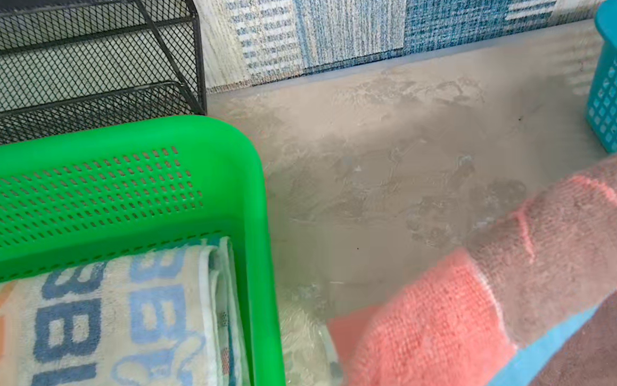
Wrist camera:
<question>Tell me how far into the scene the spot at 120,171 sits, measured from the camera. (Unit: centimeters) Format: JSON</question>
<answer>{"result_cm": 31.4}</answer>
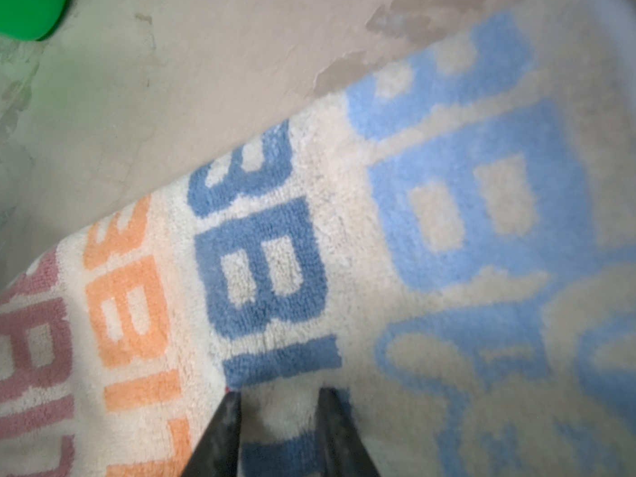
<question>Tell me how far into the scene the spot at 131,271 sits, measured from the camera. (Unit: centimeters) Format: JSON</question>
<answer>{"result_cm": 11.1}</answer>
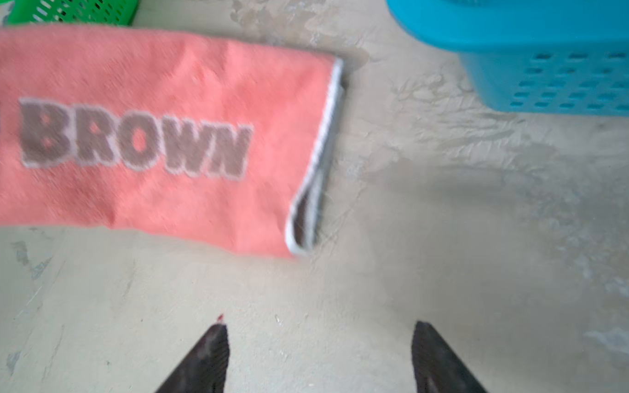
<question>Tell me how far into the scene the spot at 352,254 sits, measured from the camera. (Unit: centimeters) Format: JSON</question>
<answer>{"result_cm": 19.1}</answer>
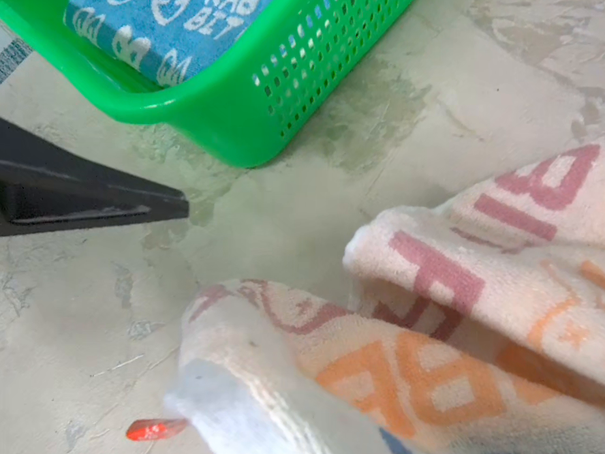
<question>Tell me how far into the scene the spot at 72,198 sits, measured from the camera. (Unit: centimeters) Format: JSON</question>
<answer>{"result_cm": 16.9}</answer>
